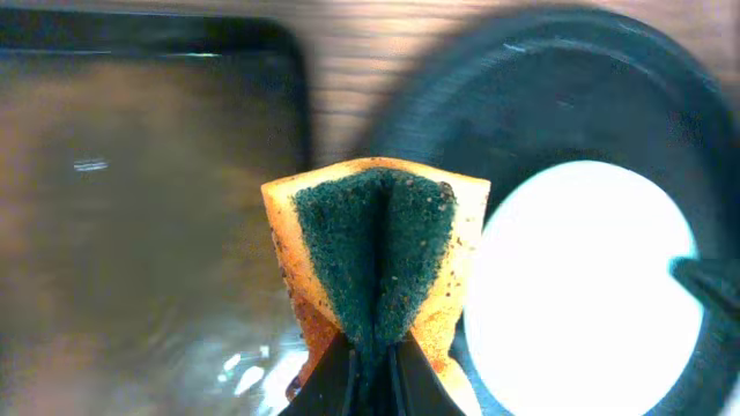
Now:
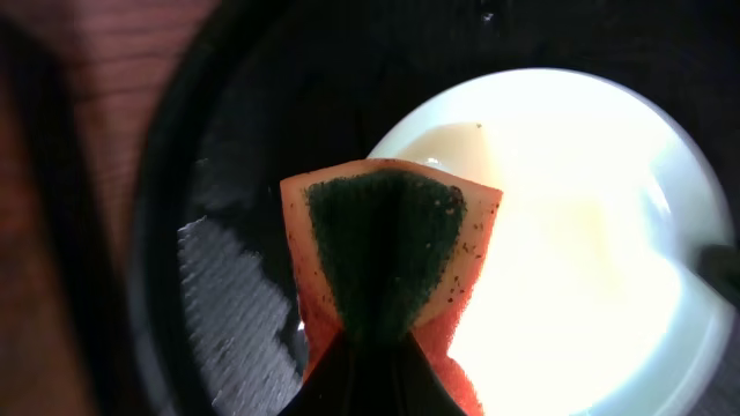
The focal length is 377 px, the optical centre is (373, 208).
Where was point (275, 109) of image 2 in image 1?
[436, 143]
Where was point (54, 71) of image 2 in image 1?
[289, 92]
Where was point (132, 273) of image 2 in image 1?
hidden
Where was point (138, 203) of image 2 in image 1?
hidden
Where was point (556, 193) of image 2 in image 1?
[597, 223]
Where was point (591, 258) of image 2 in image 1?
[612, 267]
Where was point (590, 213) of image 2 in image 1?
[614, 238]
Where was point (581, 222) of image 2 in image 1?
[609, 243]
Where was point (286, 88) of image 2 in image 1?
[444, 130]
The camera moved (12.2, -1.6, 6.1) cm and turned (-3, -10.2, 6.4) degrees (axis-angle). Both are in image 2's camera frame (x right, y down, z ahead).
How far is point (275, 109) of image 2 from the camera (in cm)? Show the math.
Same point in image 1: (436, 143)
Lens distortion: small
With the camera's turn undone = (436, 143) rotated by (3, 10.2, -6.4) degrees = (499, 108)
Disparity in x = 499 - 275 = 224 px
Pixels from centre = 499 - 373 = 126 px
Depth = (focal length * move right - pixels from centre * move ahead) / disparity = (377 * 12.2 - 126 * 6.1) / 224 = (4599.4 - 768.6) / 224 = 3830.8 / 224 = 17.1 cm
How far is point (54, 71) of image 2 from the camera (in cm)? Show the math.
Same point in image 1: (289, 92)
Lens distortion: small
With the camera's turn undone = (289, 92) rotated by (3, 10.2, -6.4) degrees = (343, 80)
Disparity in x = 343 - 54 = 289 px
Pixels from centre = 343 - 373 = -30 px
Depth = (focal length * move right - pixels from centre * move ahead) / disparity = (377 * 12.2 - (-30) * 6.1) / 289 = (4599.4 - (-183)) / 289 = 4782.4 / 289 = 16.5 cm
